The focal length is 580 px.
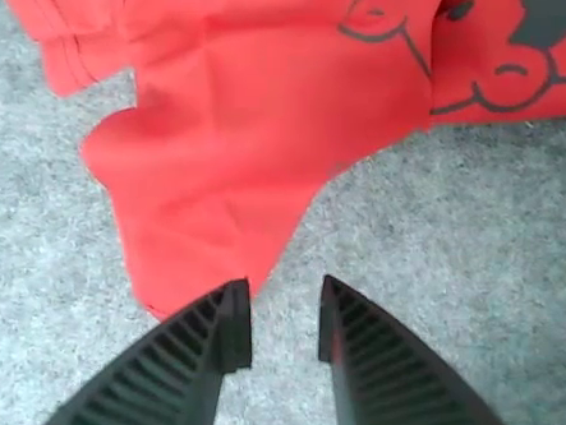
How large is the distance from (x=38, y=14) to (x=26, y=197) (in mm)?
73

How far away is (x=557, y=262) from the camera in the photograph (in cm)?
22.2

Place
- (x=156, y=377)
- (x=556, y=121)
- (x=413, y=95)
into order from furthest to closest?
(x=556, y=121)
(x=413, y=95)
(x=156, y=377)

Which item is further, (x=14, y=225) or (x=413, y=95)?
(x=14, y=225)

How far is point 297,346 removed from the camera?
227 mm

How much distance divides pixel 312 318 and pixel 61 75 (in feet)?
0.447

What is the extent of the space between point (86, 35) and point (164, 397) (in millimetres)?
167

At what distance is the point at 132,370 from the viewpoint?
100 millimetres

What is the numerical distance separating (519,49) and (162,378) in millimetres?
152

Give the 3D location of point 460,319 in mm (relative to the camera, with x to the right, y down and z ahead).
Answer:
(69, 42, 226)

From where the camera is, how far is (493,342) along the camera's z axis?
22.6 cm

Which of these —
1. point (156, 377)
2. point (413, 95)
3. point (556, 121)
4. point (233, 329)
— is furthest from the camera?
point (556, 121)

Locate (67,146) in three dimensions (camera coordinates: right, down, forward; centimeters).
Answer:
(-8.7, -2.7, 23.3)

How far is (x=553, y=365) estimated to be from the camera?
22.7 cm

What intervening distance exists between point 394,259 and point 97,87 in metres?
0.135

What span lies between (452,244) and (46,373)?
17.6 cm

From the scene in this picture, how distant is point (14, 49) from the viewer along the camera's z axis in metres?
0.235

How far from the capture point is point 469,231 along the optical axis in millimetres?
223

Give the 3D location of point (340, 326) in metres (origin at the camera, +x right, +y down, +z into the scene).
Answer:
(0.012, 0.023, 0.116)

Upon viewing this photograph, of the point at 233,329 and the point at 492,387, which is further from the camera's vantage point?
the point at 492,387

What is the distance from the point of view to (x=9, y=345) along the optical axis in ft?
0.807

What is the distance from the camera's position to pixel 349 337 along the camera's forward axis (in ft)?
0.366

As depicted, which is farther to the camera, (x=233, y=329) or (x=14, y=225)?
(x=14, y=225)
